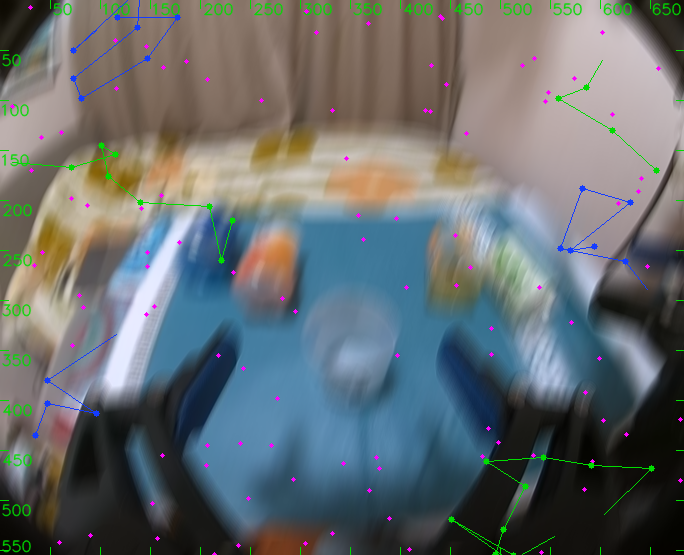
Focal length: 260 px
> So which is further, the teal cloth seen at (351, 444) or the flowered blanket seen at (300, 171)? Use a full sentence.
Between the teal cloth seen at (351, 444) and the flowered blanket seen at (300, 171), the more distant from the lens is the flowered blanket.
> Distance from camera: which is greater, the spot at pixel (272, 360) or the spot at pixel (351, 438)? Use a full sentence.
Between the spot at pixel (272, 360) and the spot at pixel (351, 438), the greater distance from the camera belongs to the spot at pixel (272, 360).
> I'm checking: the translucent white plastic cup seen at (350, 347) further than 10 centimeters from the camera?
yes
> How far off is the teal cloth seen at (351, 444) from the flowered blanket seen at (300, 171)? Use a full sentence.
Taking depth into account, the flowered blanket seen at (300, 171) and the teal cloth seen at (351, 444) are 85.1 centimeters apart.
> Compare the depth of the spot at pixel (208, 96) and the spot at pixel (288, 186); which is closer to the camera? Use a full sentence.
Between the spot at pixel (208, 96) and the spot at pixel (288, 186), the one more in the foreground is the spot at pixel (288, 186).
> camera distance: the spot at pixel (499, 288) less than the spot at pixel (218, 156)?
yes
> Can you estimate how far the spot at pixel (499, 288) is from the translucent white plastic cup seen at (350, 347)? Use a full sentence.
In the real scene, the translucent white plastic cup seen at (350, 347) and the spot at pixel (499, 288) are separated by 17.6 centimeters, point to point.
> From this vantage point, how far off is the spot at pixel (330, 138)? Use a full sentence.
The spot at pixel (330, 138) is at a depth of 104.5 centimeters.
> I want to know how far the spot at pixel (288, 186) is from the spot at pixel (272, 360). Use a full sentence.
Taking depth into account, the spot at pixel (288, 186) and the spot at pixel (272, 360) are 67.5 centimeters apart.
